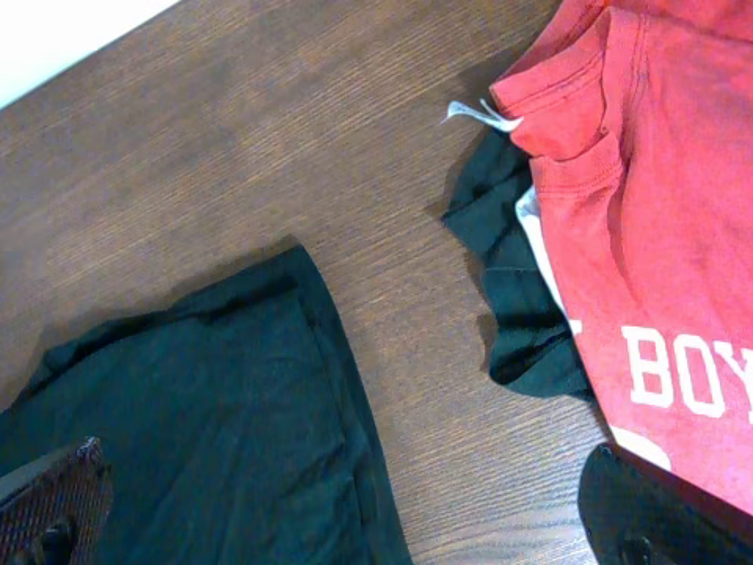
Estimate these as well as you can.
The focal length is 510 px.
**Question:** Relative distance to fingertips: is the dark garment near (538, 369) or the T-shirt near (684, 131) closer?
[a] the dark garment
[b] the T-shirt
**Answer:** a

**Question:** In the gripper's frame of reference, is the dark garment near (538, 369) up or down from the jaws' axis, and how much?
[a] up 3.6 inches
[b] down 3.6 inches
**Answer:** b

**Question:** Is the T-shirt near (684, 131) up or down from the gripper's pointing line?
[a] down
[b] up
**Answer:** b

